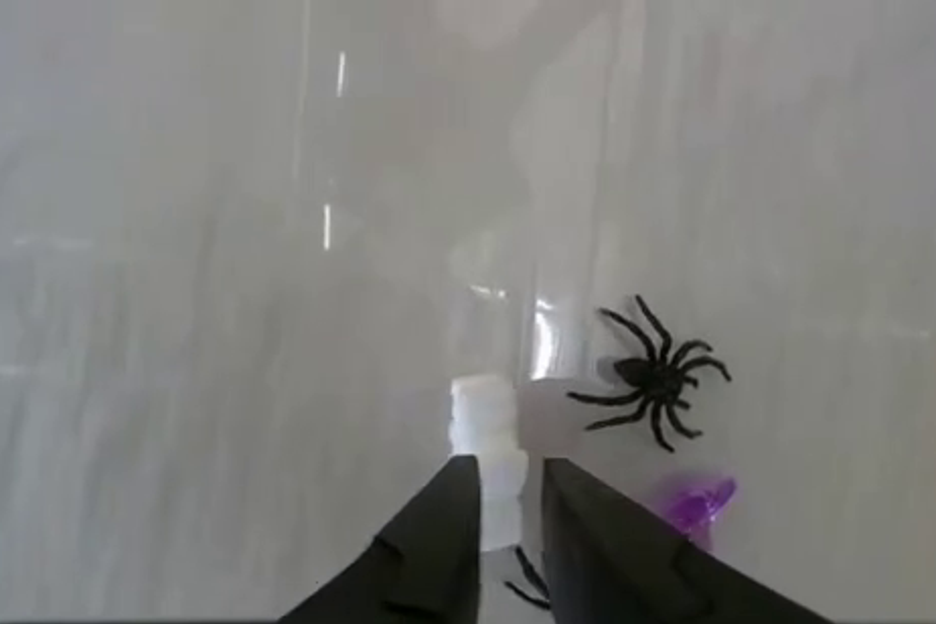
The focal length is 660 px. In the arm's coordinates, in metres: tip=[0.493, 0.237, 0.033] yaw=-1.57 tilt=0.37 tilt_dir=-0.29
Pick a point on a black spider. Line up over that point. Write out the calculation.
Black spider: pixel (655, 379)
Where the gripper would land: (489, 464)
Offset right in the image ~ 0.035 m
Offset up in the image ~ 0.018 m
Image right, in the arm's axes = (cos(yaw), sin(yaw)) = (cos(-1.57), sin(-1.57)) = (0.001, -1.000)
Image up, in the arm's axes = (-sin(yaw), cos(yaw)) = (1.000, 0.001)
Move = offset right * image right + offset up * image up = 0.035 * (0.001, -1.000) + 0.018 * (1.000, 0.001) = (0.018, -0.035) m
New position = tip + move = (0.493, 0.237) + (0.018, -0.035) = (0.511, 0.202) m
Distance to move = sqrt(0.018**2 + (-0.035)**2) = 0.039 m
Lined up to begin with (within 0.02 m)? 0.039 >= 0.02, so no
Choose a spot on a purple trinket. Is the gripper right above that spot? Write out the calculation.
Purple trinket: pixel (702, 503)
Where the gripper would land: (489, 464)
Offset right in the image ~ 0.047 m
Offset up in the image ~ -0.009 m
Image right, in the arm's axes = (cos(yaw), sin(yaw)) = (cos(-1.57), sin(-1.57)) = (0.001, -1.000)
Image up, in the arm's axes = (-sin(yaw), cos(yaw)) = (1.000, 0.001)
Move = offset right * image right + offset up * image up = 0.047 * (0.001, -1.000) + (-0.009) * (1.000, 0.001) = (-0.009, -0.047) m
New position = tip + move = (0.493, 0.237) + (-0.009, -0.047) = (0.484, 0.190) m
Distance to move = sqrt((-0.009)**2 + (-0.047)**2) = 0.048 m
Lined up (within 0.02 m)? 0.048 >= 0.02, so no
